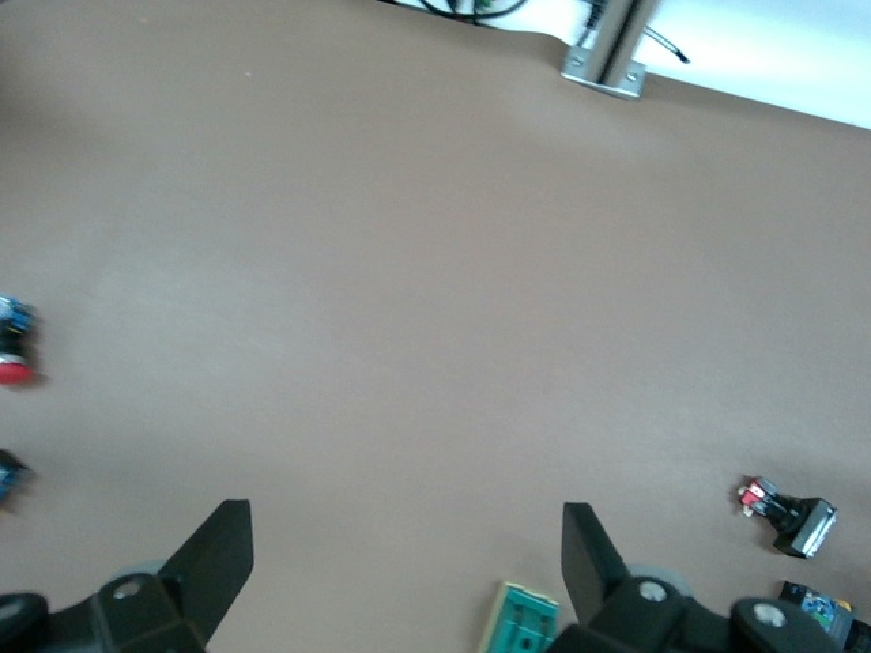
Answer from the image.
1. How far forward until the jaws are level with the load switch seen at x=524, y=626? [millimeters]
217 mm.
2. How far should you strafe to line up with the load switch seen at x=524, y=626? [millimeters]
Right 74 mm.
3. In the image seen by the wrist camera, must the arm shift upward or downward to aim at the load switch seen at x=524, y=626?
Down.
